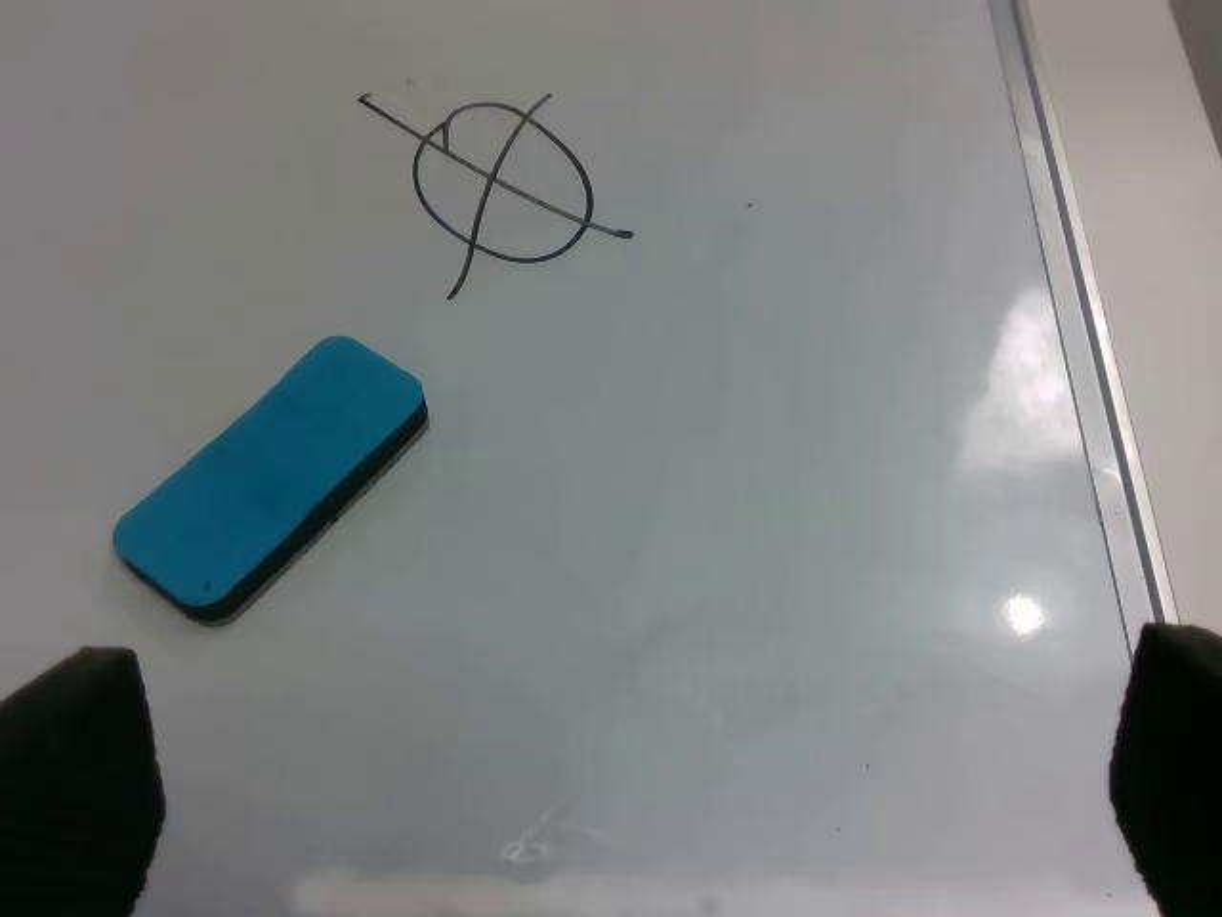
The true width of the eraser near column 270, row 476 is 2 in.
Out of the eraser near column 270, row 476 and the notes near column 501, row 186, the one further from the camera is the notes.
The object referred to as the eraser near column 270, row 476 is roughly 4 in long.
